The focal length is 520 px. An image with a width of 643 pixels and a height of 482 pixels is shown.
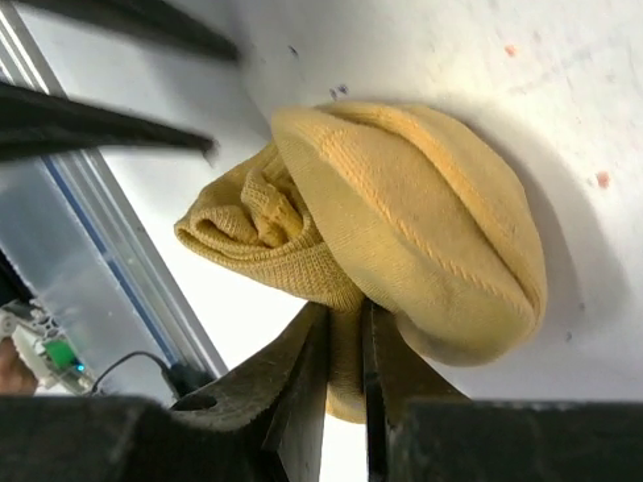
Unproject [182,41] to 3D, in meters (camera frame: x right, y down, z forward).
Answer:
(-0.034, -0.049, 0.130)

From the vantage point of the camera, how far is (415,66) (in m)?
0.104

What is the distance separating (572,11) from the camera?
0.077m

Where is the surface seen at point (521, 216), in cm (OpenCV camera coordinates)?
(3.7, -0.5, 9.4)

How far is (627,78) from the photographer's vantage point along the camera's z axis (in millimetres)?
76

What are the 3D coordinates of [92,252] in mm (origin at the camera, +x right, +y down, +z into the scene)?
(-151, 7, 356)

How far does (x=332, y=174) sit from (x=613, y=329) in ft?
0.215

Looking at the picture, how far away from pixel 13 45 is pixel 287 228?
0.732ft

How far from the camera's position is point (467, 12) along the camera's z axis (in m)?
0.090

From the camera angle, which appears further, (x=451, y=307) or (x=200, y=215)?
(x=200, y=215)

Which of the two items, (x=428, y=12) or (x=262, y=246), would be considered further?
(x=262, y=246)

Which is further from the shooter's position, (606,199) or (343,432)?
(343,432)

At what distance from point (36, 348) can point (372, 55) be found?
87.0 centimetres

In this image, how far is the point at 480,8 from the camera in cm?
8.8

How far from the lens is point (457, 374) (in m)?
0.145

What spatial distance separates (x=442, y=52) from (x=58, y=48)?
20.1 cm

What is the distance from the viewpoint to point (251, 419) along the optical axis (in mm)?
63

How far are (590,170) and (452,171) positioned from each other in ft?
0.080

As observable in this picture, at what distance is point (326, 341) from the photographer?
0.417 ft

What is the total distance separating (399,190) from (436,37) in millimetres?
31

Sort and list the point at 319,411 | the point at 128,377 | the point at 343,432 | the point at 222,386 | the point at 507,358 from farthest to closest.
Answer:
the point at 128,377 > the point at 343,432 > the point at 507,358 > the point at 319,411 > the point at 222,386

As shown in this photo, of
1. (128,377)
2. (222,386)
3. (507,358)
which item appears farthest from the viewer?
(128,377)

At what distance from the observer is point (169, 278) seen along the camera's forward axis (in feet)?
0.945
